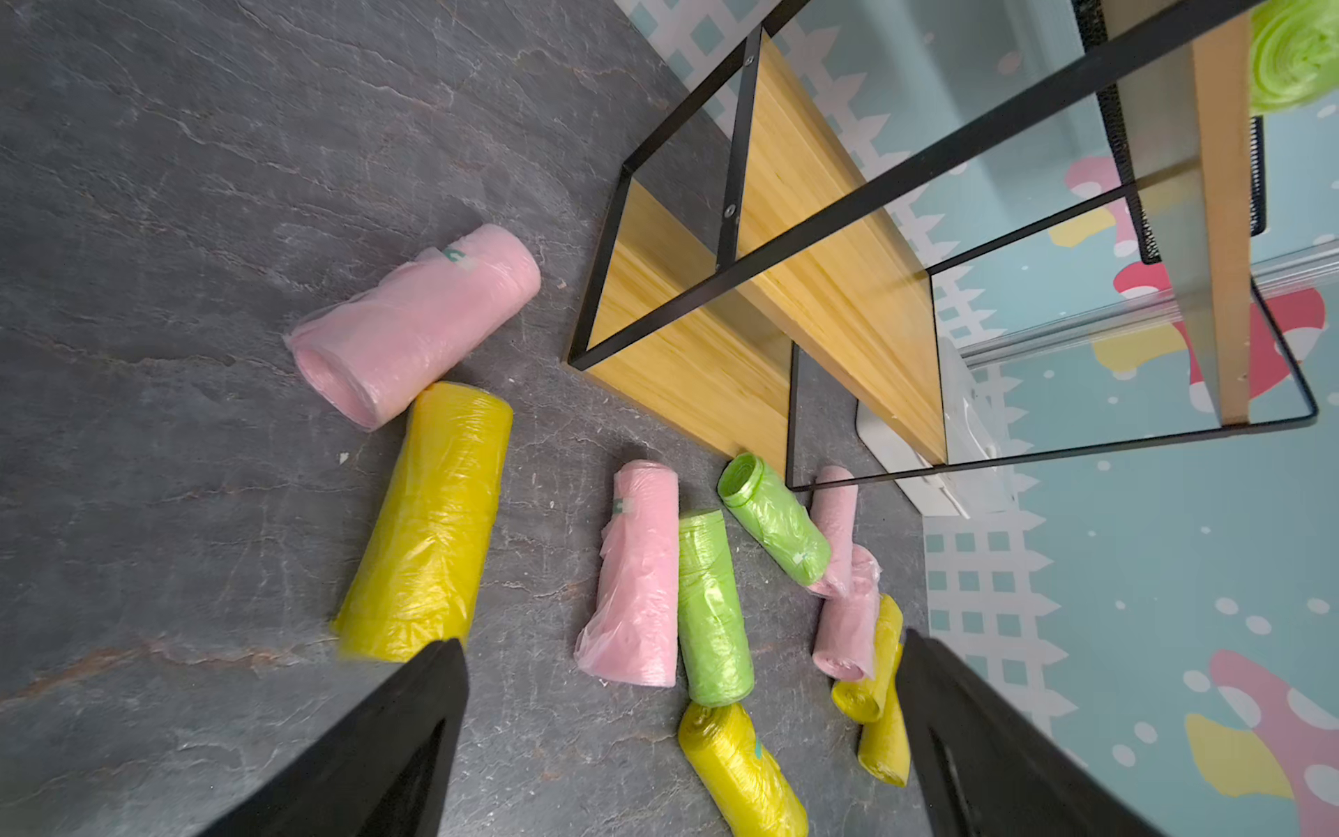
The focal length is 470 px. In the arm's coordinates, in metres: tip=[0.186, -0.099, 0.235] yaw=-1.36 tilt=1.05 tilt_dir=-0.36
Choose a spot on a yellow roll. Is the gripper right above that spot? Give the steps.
Yellow roll: at (411, 597)
Where the gripper would land: (409, 624)
Offset right in the picture ≈ -0.001 m
Offset up in the picture ≈ 0.011 m
Picture right, in the arm's axes = (cos(yaw), sin(yaw)) = (cos(-1.36), sin(-1.36)) = (0.209, -0.978)
Picture up, in the arm's axes = (-sin(yaw), cos(yaw)) = (0.978, 0.209)
Move = offset right × picture right + offset up × picture up = -0.001 × (0.209, -0.978) + 0.011 × (0.978, 0.209) = (0.011, 0.003) m
Target = tip + move = (0.186, -0.099) + (0.011, 0.003) = (0.197, -0.096) m
Distance to move = √(0.011² + 0.003²) = 0.011 m
Lined up (within 0.02 m)? 0.011 < 0.02, so yes
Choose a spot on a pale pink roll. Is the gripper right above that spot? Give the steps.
Pale pink roll: at (388, 341)
Where the gripper would land: (409, 624)
Offset right in the picture ≈ -0.034 m
Offset up in the picture ≈ 0.124 m
Picture right, in the arm's axes = (cos(yaw), sin(yaw)) = (cos(-1.36), sin(-1.36)) = (0.209, -0.978)
Picture up, in the arm's axes = (-sin(yaw), cos(yaw)) = (0.978, 0.209)
Move = offset right × picture right + offset up × picture up = -0.034 × (0.209, -0.978) + 0.124 × (0.978, 0.209) = (0.114, 0.059) m
Target = tip + move = (0.186, -0.099) + (0.114, 0.059) = (0.300, -0.040) m
Distance to move = √(0.114² + 0.059²) = 0.128 m
Lined up (within 0.02 m)? 0.128 ≥ 0.02, so no
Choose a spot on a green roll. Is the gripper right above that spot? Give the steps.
Green roll: at (718, 664)
Where the gripper would land: (409, 624)
Offset right in the picture ≈ 0.219 m
Offset up in the picture ≈ -0.035 m
Picture right, in the arm's axes = (cos(yaw), sin(yaw)) = (cos(-1.36), sin(-1.36)) = (0.209, -0.978)
Picture up, in the arm's axes = (-sin(yaw), cos(yaw)) = (0.978, 0.209)
Move = offset right × picture right + offset up × picture up = 0.219 × (0.209, -0.978) + (-0.035) × (0.978, 0.209) = (0.012, -0.221) m
Target = tip + move = (0.186, -0.099) + (0.012, -0.221) = (0.198, -0.320) m
Distance to move = √(0.012² + (-0.221)²) = 0.221 m
Lined up (within 0.02 m)? 0.221 ≥ 0.02, so no
